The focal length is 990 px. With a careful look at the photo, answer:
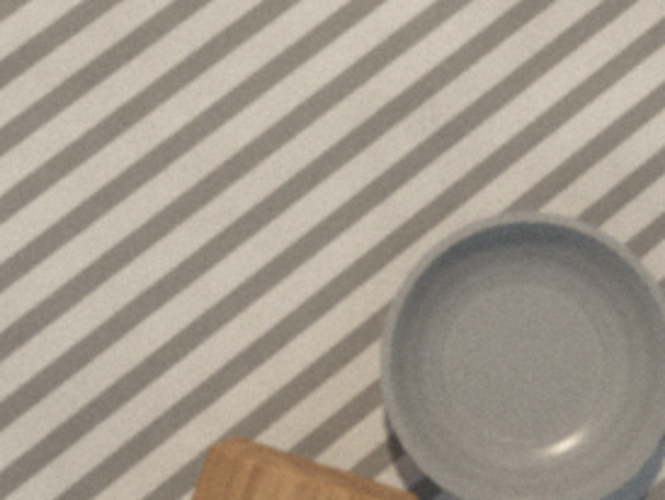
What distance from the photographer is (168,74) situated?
1.018 feet

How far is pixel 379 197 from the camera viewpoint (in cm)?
30.4

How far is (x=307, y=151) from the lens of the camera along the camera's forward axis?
0.306m

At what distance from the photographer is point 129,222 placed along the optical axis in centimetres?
30.4

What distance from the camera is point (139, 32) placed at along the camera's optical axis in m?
0.312

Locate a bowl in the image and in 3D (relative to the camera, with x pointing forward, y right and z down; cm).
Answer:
(530, 362), at (29.2, 6.0, 3.4)

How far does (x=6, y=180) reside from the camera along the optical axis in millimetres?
307
